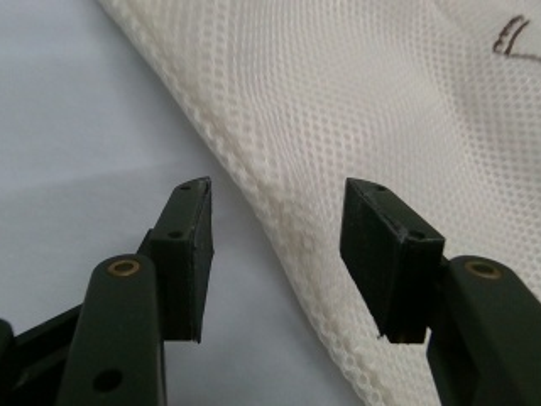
> How far are the hem at pixel 281,229 and the spot at pixel 376,110 from each other, in centimetres? Round it. Just the number.
9
> How far is the spot at pixel 173,371 from the spot at pixel 188,87, in centimetres? Round it. Just the number.
10
> The hem at pixel 281,229 is how far from the camera, in centimetres? Round it. Just the number.
13
> How far back from the lens is the spot at pixel 188,87, in centimetres? Round it. Just the number.
13
> Which one's further back, the spot at pixel 173,371 or the spot at pixel 325,193?
spot at pixel 325,193
> How far away from the viewer does the spot at pixel 66,307 sit, in centimetres? Round it. Just the number.
11
